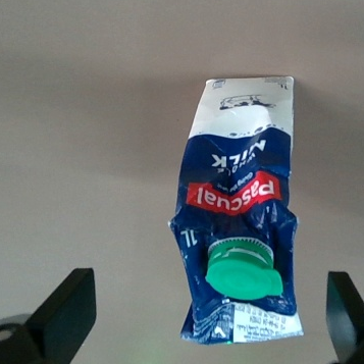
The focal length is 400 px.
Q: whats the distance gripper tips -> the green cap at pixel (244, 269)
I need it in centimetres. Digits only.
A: 1.4
